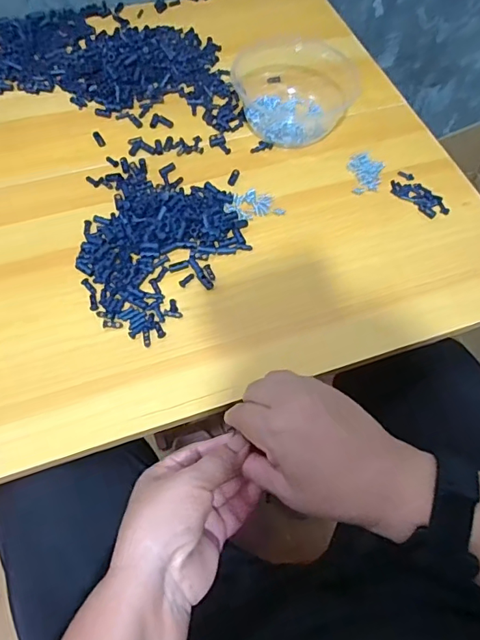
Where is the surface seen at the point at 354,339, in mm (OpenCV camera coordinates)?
(105, 18, 428)

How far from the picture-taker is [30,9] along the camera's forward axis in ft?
2.093

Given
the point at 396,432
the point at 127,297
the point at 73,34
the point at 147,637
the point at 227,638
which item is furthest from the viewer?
the point at 73,34

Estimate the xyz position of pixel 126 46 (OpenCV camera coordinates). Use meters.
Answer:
(-0.140, -0.336, 0.579)

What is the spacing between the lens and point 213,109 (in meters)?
0.559

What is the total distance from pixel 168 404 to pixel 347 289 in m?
0.206

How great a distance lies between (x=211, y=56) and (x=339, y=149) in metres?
0.222

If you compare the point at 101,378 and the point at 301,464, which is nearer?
the point at 301,464

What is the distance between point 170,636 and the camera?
260mm

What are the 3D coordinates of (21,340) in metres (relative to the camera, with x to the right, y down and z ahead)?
(-0.188, 0.018, 0.404)

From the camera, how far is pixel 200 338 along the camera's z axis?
1.349 ft

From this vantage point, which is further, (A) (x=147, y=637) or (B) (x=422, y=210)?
(B) (x=422, y=210)

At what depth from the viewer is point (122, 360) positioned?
1.316 ft

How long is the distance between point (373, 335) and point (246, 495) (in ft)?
0.616

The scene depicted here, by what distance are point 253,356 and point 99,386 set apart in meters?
0.131

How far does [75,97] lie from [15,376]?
0.356 m

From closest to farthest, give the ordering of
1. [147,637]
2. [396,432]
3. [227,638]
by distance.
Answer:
[147,637]
[227,638]
[396,432]

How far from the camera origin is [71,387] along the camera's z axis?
1.281 ft

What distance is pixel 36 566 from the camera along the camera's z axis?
341mm

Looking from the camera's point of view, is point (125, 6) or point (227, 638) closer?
point (227, 638)

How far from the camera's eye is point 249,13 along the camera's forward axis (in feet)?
2.227

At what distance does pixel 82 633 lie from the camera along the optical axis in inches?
9.81

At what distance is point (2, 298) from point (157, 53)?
37.2 cm
